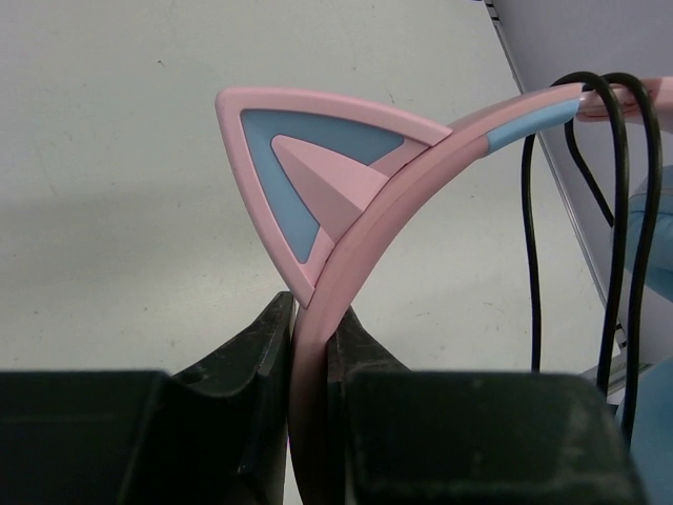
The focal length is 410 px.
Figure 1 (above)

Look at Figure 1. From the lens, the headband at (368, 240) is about 3.9 inches away.
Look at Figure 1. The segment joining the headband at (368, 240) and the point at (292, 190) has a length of 0.8 inches.
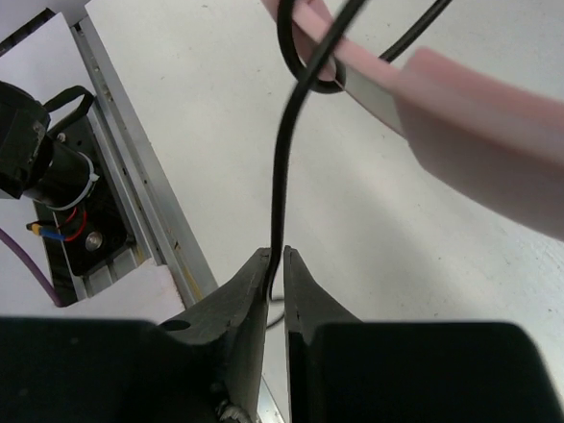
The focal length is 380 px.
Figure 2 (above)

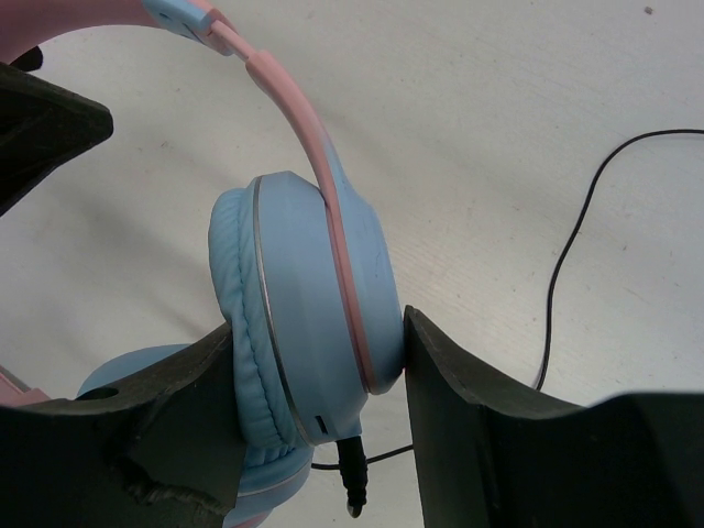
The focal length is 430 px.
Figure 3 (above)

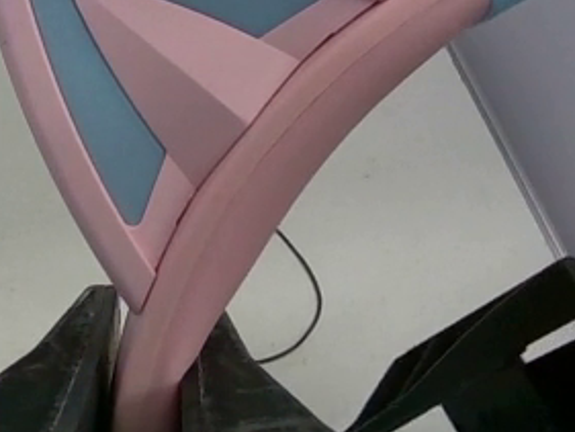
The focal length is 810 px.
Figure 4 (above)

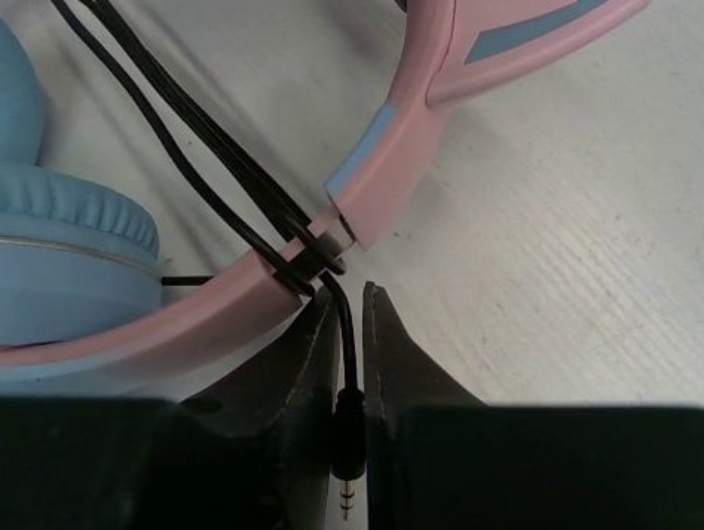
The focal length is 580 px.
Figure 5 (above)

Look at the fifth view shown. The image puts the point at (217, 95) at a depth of 7.9 inches.
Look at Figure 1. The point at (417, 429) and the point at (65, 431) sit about 1.1 inches from each other.
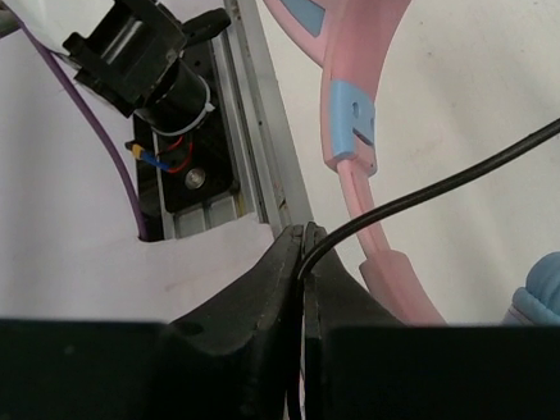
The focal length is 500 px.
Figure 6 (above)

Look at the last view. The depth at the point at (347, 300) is 3.6 inches.
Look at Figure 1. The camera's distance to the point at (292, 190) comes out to 3.9 inches.
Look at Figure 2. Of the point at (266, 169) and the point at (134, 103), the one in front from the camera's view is the point at (266, 169).
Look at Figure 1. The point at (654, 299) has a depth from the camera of 26.0 inches.
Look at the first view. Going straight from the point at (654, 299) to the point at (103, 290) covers 31.2 inches.
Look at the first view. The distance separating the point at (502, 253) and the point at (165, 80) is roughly 20.3 inches.
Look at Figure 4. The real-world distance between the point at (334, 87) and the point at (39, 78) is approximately 1.4 inches.
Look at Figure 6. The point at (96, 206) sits 19.6 inches from the camera.
